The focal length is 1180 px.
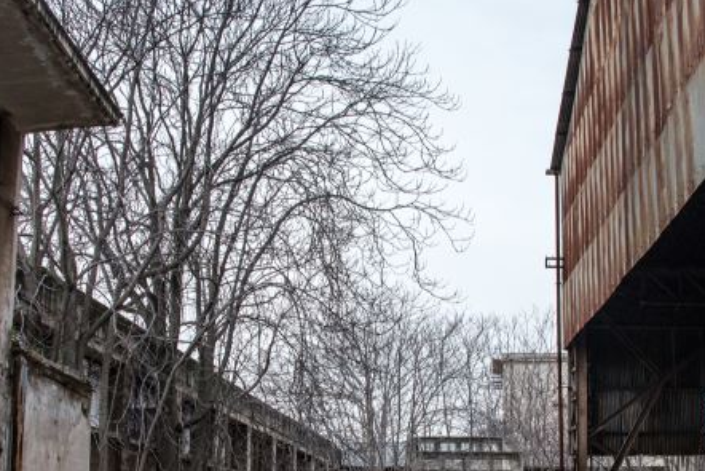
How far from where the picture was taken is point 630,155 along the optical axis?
21.1 meters

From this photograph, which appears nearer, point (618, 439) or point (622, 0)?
point (622, 0)

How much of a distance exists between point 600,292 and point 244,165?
352 inches

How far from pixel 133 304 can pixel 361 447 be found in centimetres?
2530

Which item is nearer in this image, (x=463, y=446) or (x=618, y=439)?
(x=618, y=439)

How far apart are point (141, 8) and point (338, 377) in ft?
30.6

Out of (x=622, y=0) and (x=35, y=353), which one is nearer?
(x=35, y=353)

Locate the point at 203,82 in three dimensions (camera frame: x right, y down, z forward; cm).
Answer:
(-224, -229, 1801)

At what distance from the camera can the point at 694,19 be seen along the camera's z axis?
17097 mm

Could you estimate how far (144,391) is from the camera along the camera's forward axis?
18.3 metres

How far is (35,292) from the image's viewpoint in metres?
16.2

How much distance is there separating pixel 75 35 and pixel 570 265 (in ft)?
49.5

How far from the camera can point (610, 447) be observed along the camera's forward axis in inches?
1085

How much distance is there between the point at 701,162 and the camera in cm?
1661

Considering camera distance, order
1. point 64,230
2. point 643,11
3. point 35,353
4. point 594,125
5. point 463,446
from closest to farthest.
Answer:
point 35,353 < point 64,230 < point 643,11 < point 594,125 < point 463,446

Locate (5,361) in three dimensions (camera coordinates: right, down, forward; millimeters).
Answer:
(-3630, 1327, 12359)

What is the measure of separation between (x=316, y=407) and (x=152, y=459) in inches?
156

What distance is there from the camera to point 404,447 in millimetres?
44559

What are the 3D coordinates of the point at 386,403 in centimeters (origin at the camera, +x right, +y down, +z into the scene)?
(129, 629, 4374)

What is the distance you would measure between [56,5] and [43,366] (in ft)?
18.1

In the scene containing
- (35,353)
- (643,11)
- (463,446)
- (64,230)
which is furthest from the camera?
(463,446)

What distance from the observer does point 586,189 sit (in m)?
25.9

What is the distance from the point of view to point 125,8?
16.2 metres
